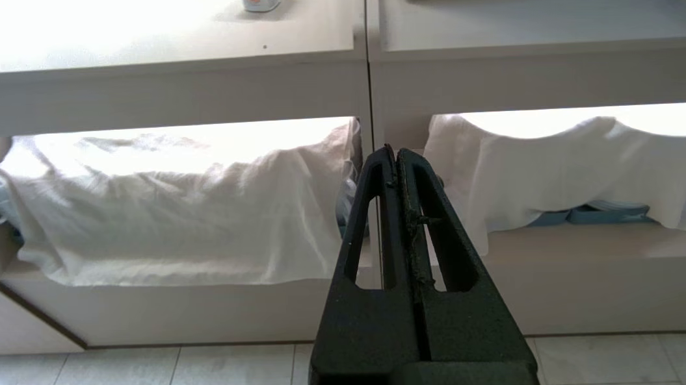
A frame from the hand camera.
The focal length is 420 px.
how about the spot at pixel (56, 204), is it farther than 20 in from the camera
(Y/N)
Y
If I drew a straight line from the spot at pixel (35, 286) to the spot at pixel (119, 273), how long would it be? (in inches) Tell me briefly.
From the spot at pixel (35, 286) to the spot at pixel (119, 273) it is 8.5 in.
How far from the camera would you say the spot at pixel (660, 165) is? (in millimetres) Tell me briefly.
Along the camera's viewing axis, the spot at pixel (660, 165) is 736 mm out.
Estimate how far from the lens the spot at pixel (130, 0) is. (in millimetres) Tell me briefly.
The spot at pixel (130, 0) is at a depth of 638 mm.
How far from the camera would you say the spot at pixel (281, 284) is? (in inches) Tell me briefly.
The spot at pixel (281, 284) appears at a camera distance of 36.5 in.
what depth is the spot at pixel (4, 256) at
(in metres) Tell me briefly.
In this image, the depth of the spot at pixel (4, 256) is roughly 0.953 m.
